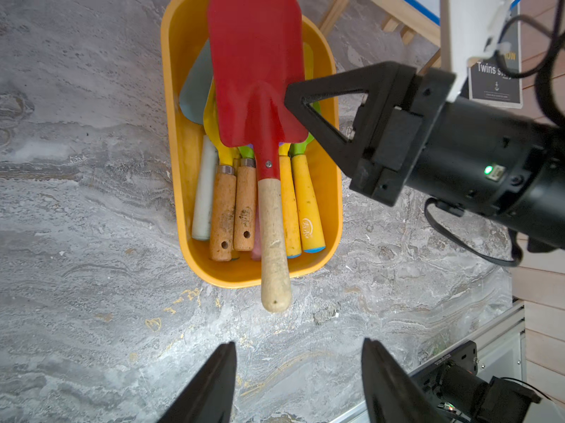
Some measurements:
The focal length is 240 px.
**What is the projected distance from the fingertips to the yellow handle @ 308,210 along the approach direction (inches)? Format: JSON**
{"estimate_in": 6.6}

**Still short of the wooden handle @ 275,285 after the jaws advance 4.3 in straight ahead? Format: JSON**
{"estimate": false}

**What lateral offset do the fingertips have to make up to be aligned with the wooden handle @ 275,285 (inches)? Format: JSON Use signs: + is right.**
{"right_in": -0.6}

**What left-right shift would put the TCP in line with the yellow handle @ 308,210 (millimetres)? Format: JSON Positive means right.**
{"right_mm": 11}

